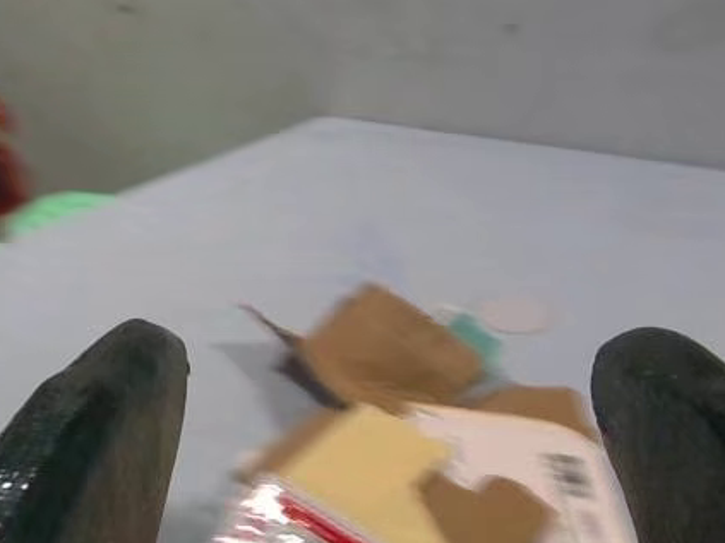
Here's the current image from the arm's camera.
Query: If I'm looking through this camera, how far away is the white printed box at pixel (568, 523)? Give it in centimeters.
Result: In this image, the depth of the white printed box at pixel (568, 523) is roughly 24.4 cm.
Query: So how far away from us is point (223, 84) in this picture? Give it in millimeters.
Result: Point (223, 84) has a depth from the camera of 975 mm.
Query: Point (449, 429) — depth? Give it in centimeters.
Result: Point (449, 429) appears at a camera distance of 28.0 cm.
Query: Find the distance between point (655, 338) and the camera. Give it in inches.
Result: From the lens, point (655, 338) is about 3.7 in away.
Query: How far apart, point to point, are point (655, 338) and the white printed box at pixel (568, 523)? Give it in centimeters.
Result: Point (655, 338) and the white printed box at pixel (568, 523) are 17.3 cm apart.
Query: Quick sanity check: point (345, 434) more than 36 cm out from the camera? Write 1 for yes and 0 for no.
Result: 0
